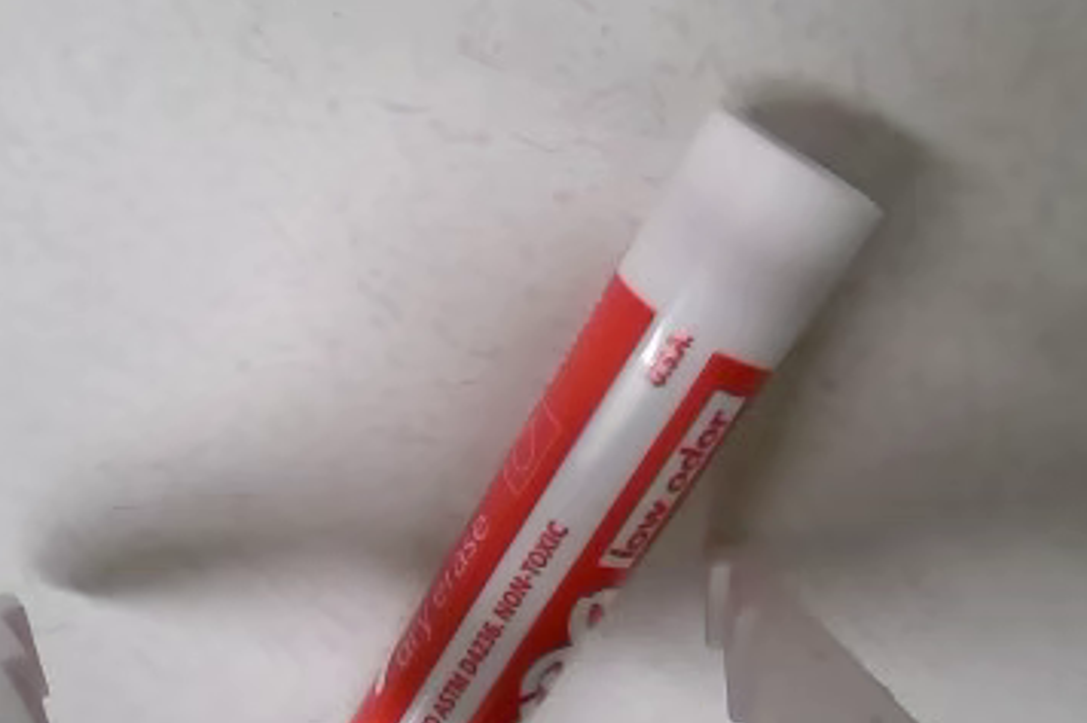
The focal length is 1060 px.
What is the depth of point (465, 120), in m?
0.09
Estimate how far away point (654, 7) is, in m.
0.09
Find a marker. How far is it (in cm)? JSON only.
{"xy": [755, 230], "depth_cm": 8.8}
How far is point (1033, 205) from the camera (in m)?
0.10
